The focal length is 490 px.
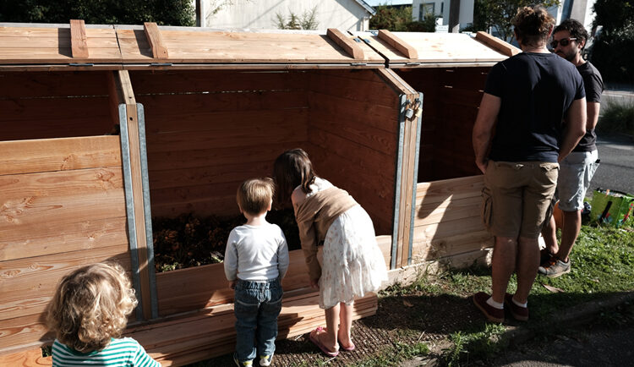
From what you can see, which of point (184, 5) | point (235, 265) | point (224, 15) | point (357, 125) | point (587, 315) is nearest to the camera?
point (235, 265)

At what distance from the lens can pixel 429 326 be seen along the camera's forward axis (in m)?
3.67

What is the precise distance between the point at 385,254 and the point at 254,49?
196 centimetres

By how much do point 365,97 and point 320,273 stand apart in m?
1.86

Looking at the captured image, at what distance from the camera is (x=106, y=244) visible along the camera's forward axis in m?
3.17

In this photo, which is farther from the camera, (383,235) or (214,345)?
(383,235)

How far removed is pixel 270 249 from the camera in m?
2.98

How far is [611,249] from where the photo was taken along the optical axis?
505 centimetres

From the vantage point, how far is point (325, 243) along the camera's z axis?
121 inches

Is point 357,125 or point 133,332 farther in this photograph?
point 357,125

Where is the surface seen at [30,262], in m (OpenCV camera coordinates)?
(-1.75, 0.48, 3.00)

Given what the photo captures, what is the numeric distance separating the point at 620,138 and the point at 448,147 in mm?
8556

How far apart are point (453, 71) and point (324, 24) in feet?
65.6

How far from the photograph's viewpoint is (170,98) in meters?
5.06

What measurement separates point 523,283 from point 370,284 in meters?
1.30

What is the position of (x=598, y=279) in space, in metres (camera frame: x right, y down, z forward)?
(2.55, 0.87, 4.45)

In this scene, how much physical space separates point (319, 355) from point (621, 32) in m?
30.1

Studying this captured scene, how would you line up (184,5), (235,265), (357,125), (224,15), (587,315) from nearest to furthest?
1. (235,265)
2. (587,315)
3. (357,125)
4. (184,5)
5. (224,15)

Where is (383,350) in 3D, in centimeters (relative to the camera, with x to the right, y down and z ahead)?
(46, 115, 338)

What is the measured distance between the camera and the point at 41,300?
3.08 meters

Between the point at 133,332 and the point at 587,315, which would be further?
the point at 587,315

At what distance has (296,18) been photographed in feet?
77.2

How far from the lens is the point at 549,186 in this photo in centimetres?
343
